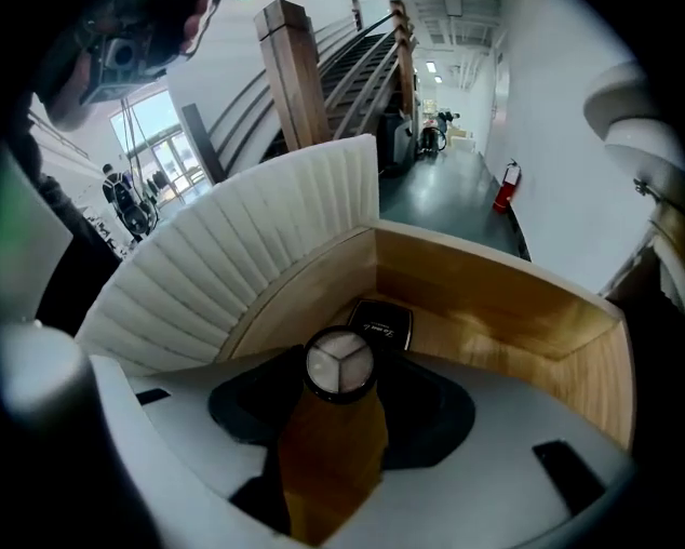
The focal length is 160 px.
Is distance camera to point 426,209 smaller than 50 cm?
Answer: No
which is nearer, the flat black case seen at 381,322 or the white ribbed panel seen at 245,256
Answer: The white ribbed panel
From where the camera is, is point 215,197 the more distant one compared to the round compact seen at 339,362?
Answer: No
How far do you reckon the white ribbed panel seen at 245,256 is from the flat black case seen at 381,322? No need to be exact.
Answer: Approximately 14 cm
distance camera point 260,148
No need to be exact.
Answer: Approximately 152 cm
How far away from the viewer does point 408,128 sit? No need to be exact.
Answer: Approximately 142 cm
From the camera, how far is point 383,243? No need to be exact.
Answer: Approximately 15 cm
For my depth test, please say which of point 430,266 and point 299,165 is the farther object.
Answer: Point 430,266
